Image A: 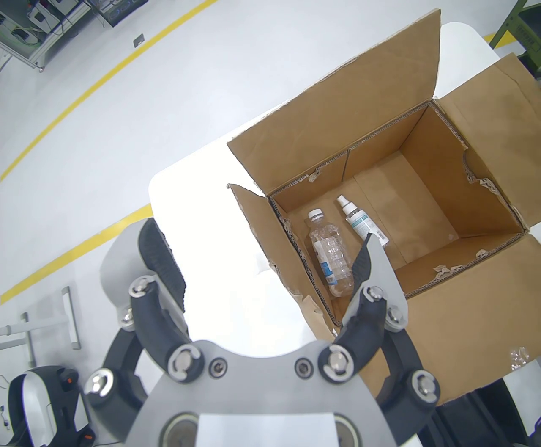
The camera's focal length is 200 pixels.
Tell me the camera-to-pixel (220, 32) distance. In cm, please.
143
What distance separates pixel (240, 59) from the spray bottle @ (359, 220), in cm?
150
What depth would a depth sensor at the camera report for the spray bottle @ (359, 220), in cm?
42
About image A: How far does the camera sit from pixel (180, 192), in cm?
59
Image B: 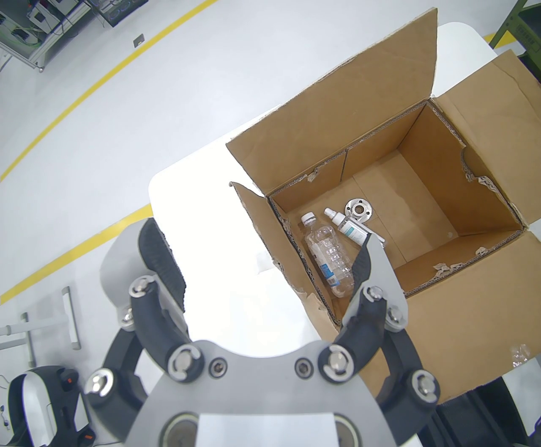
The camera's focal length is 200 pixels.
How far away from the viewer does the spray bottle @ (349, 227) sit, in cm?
43
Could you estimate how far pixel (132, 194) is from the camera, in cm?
143
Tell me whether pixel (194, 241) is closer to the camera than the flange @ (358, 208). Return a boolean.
False
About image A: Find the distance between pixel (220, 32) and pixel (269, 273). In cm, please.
185
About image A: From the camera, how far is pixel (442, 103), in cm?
29
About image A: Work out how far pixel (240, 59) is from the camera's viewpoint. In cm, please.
134
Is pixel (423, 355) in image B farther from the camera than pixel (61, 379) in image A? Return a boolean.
False
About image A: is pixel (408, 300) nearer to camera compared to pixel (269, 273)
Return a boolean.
True
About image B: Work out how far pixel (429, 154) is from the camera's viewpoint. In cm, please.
36
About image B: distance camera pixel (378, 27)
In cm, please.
111
